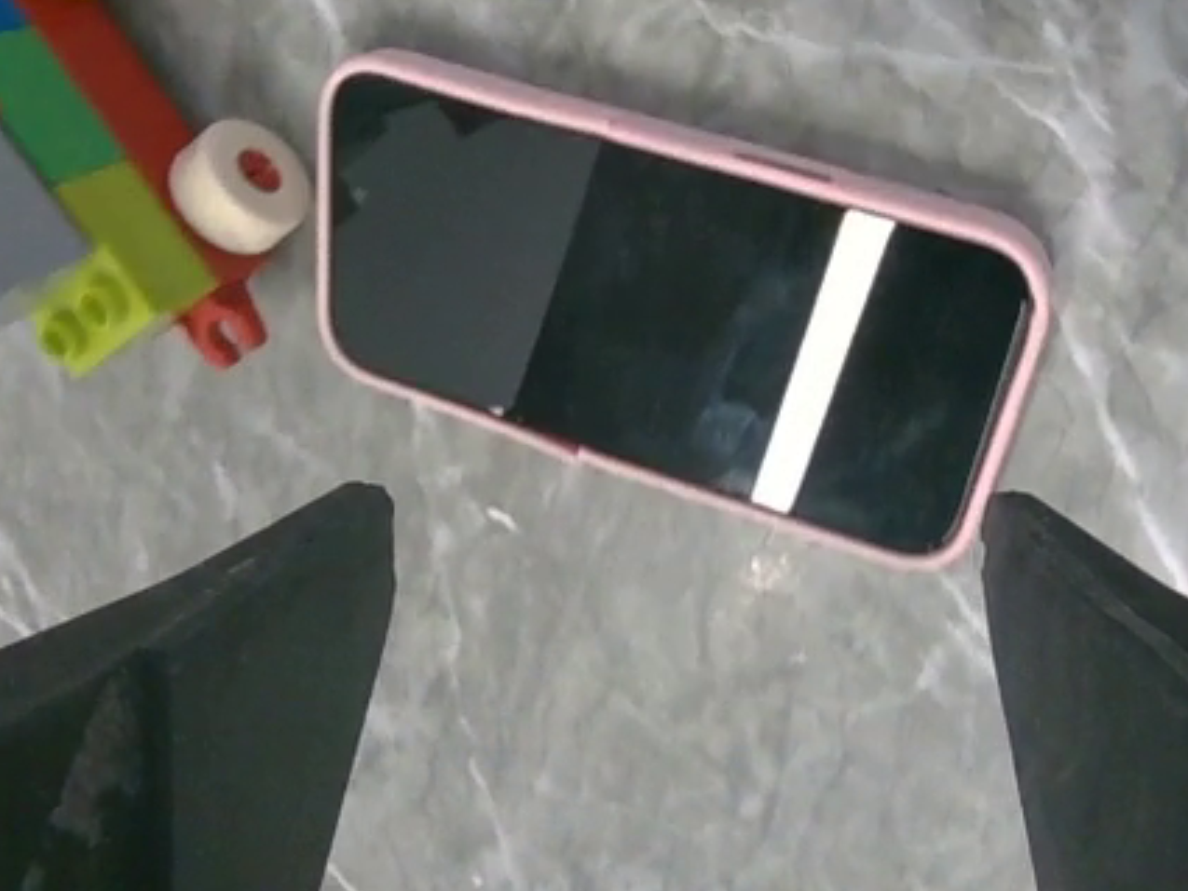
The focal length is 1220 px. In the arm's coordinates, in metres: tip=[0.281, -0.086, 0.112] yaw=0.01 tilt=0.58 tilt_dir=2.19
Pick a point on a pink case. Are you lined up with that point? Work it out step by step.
Pink case: at (719, 155)
Spot straight below the gripper: (871, 285)
Error right in the image ≈ -0.030 m
Error up in the image ≈ 0.022 m
Image right, in the arm's axes = (cos(yaw), sin(yaw)) = (cos(0.01), sin(0.01)) = (1.000, 0.010)
Image up, in the arm's axes = (-sin(yaw), cos(yaw)) = (-0.010, 1.000)
Move = error right × image right + error up × image up = -0.030 × (1.000, 0.010) + 0.022 × (-0.010, 1.000) = (-0.030, 0.022) m
Target = tip + move = (0.281, -0.086) + (-0.030, 0.022) = (0.251, -0.064) m
Distance to move = √((-0.030)² + 0.022²) = 0.037 m
Lined up (within 0.02 m)? 0.037 ≥ 0.02, so no
